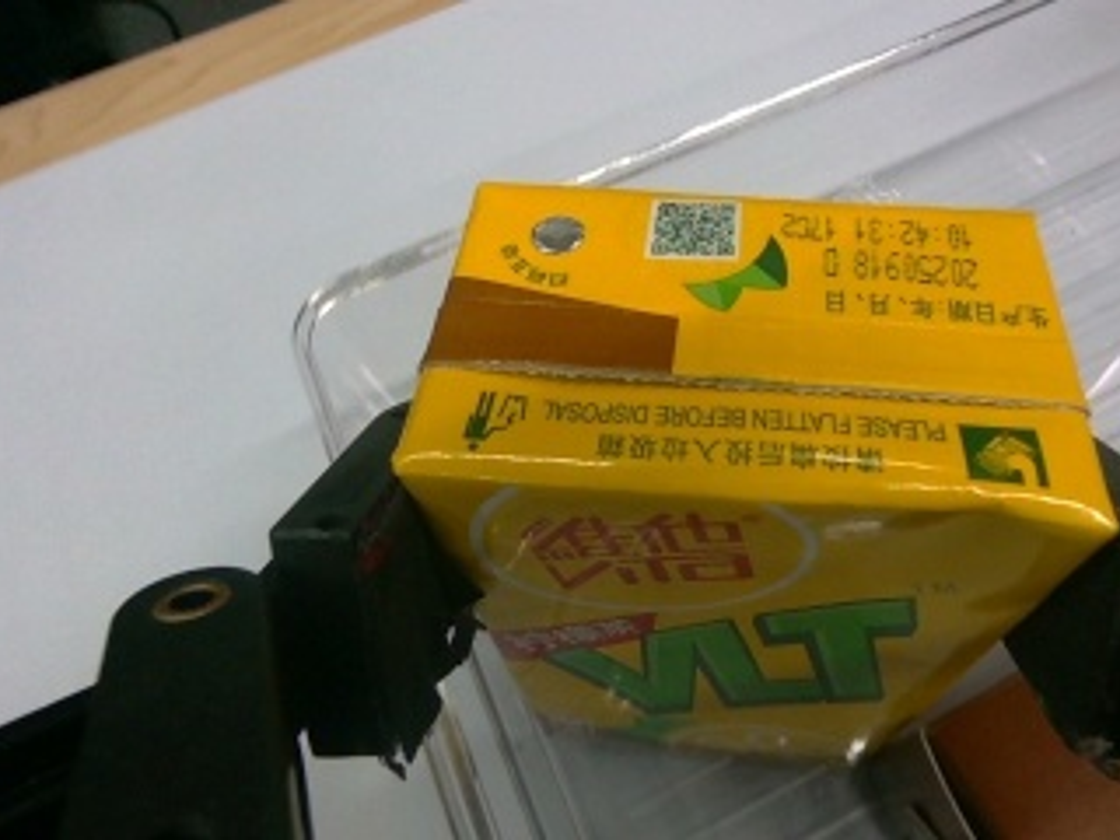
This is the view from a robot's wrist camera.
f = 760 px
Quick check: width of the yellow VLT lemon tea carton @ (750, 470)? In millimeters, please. About 67 mm, judging by the image.
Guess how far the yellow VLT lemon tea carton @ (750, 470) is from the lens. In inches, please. 2.8 in.
